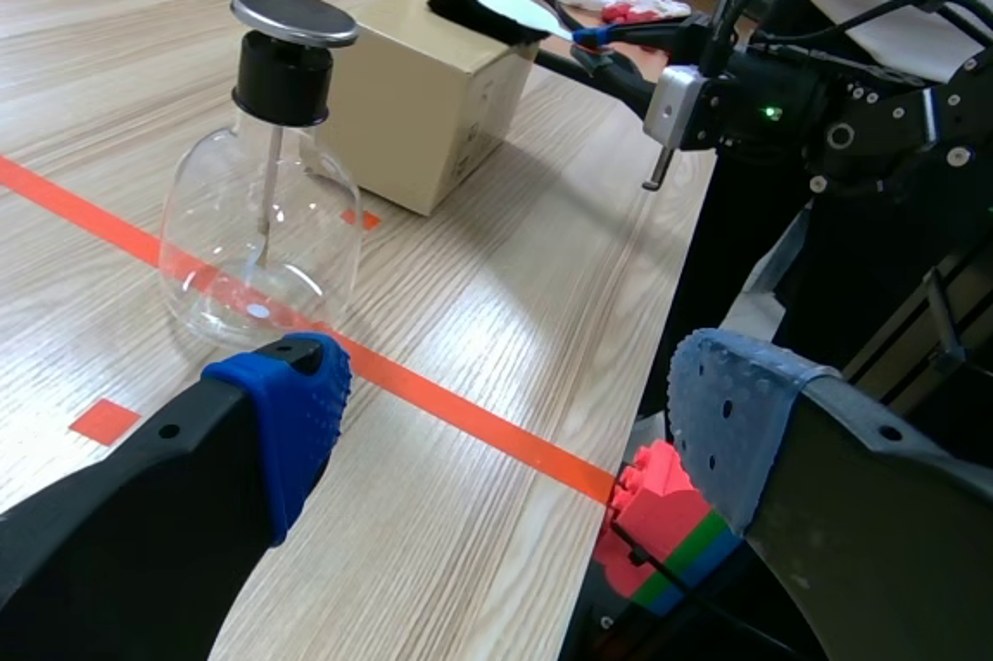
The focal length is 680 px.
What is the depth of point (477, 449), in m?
0.327
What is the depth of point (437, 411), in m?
0.339
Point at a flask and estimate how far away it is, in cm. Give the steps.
Pixel: (258, 209)
Edge pixels: (185, 154), (358, 189)
Size in the image = sqrt((358 - 185)^2 + (189 - 154)^2) = 177 px
True size ≈ 7.7 cm
Distance from the camera = focal length * true size / size in the image = 680 * 7.7 / 177 = 29.6 cm
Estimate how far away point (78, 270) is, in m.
0.344
